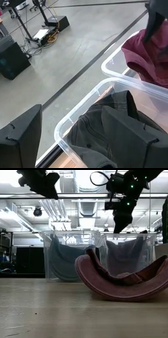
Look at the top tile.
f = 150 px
Q1. From the camera, how far is the spot at (14, 157)? No need to be exact.
A1. 51 mm.

Q2. How far back from the lens is the spot at (16, 120)? No need to be exact.
A2. It's 74 mm away.

Q3. In this picture, how far from the camera is the spot at (72, 156)? No need to be exact.
A3. Close to 241 mm.

Q4. Taking depth into account, what's the distance between the spot at (16, 120) and the spot at (14, 157)? No need to be exact.
A4. Around 26 mm.

Q5. How far from the camera would you say the spot at (35, 46) is? No need to be exact.
A5. Close to 3026 mm.

